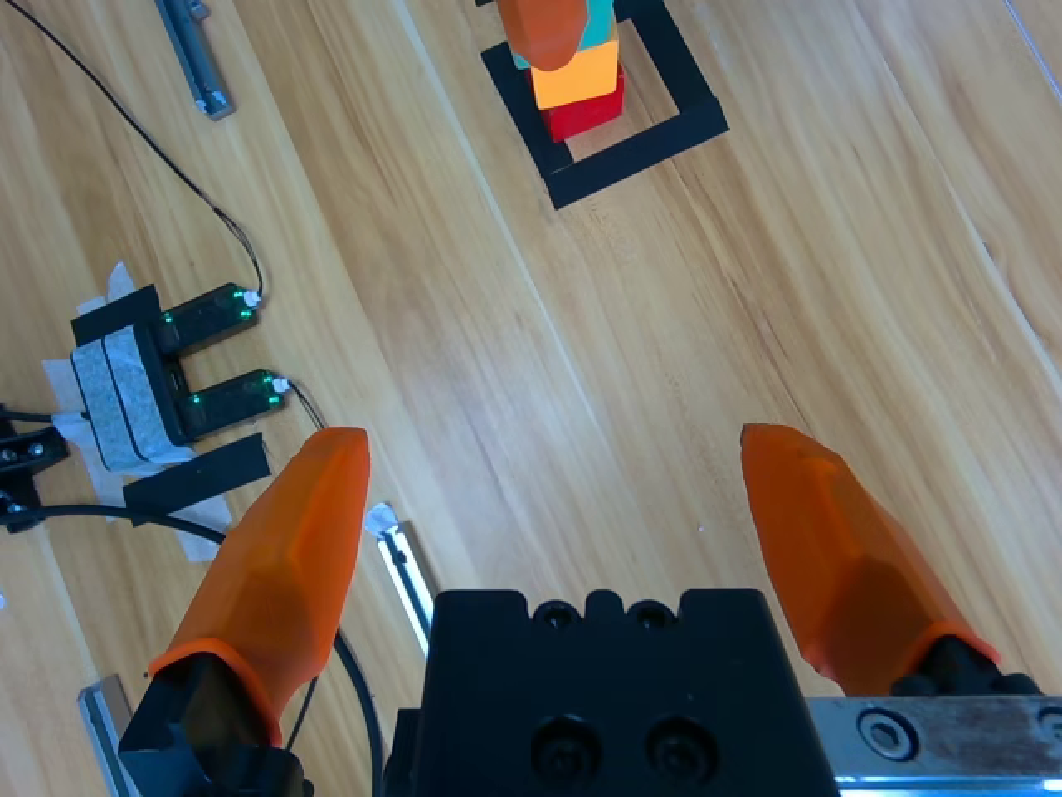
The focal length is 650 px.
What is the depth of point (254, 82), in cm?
37.6
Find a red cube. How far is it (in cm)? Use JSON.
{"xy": [584, 108], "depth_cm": 33.2}
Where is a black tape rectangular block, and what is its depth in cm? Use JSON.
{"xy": [639, 150], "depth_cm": 35.0}
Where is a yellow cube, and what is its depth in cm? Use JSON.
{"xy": [579, 75], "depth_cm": 29.4}
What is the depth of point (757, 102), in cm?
34.5
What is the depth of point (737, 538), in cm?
33.3
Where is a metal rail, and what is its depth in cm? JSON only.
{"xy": [191, 57], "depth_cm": 36.6}
